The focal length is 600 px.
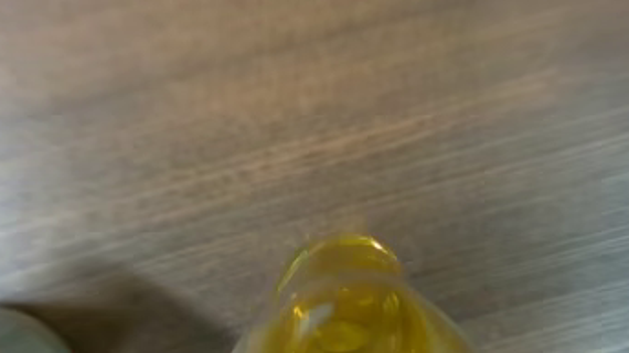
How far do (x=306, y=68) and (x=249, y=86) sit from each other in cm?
2.5

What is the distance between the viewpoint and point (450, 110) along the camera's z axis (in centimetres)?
26.1

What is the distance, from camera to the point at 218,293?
0.26 metres

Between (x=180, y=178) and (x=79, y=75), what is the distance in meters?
0.06

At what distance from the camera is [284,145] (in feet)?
0.85

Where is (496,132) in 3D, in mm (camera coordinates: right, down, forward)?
(82, -20, 261)

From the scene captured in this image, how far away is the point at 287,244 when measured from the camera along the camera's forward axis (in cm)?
25.8

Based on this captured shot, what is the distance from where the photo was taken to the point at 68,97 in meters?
0.26

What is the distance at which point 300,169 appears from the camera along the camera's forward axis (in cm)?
25.8

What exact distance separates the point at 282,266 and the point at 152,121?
0.08 meters

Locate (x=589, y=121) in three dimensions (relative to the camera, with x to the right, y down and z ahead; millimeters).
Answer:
(126, -25, 263)

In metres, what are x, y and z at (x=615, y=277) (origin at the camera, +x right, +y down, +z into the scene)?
(0.140, 0.047, 0.262)

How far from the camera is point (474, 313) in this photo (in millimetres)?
260

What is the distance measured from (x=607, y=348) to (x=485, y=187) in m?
0.10

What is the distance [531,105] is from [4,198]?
228 mm

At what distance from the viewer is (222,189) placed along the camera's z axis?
25.7cm

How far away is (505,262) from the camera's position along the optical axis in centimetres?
26.1

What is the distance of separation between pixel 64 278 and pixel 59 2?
0.372ft
